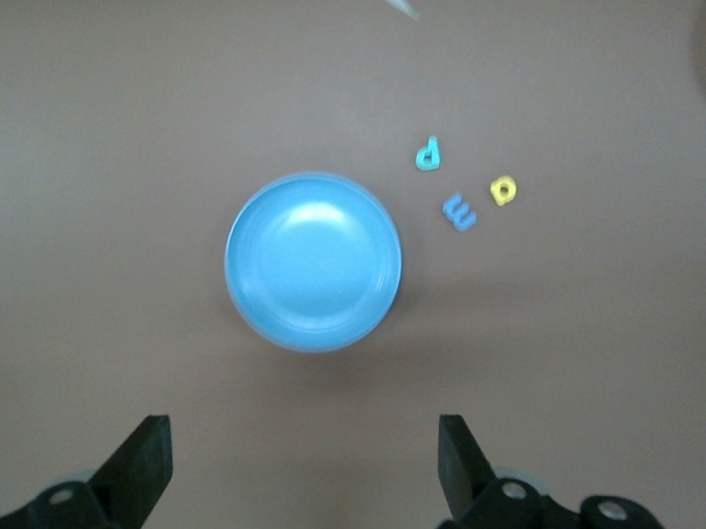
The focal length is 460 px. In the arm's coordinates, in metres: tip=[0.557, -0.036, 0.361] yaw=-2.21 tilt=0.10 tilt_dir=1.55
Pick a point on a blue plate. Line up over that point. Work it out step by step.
Blue plate: pixel (314, 251)
Spot straight below the gripper: (352, 261)
Gap right in the picture ≈ -0.043 m
Gap up in the picture ≈ 0.013 m
Picture right, in the arm's axes = (cos(yaw), sin(yaw)) = (cos(-2.21), sin(-2.21)) = (-0.597, -0.803)
Picture up, in the arm's axes = (-sin(yaw), cos(yaw)) = (0.803, -0.597)
Move = gap right × picture right + gap up × picture up = -0.043 × (-0.597, -0.803) + 0.013 × (0.803, -0.597) = (0.036, 0.027) m
Goal = tip + move = (0.557, -0.036) + (0.036, 0.027) = (0.593, -0.009) m
Distance to move = √(0.036² + 0.027²) = 0.045 m
Lined up before moving (within 0.02 m)? 0.045 ≥ 0.02, so no
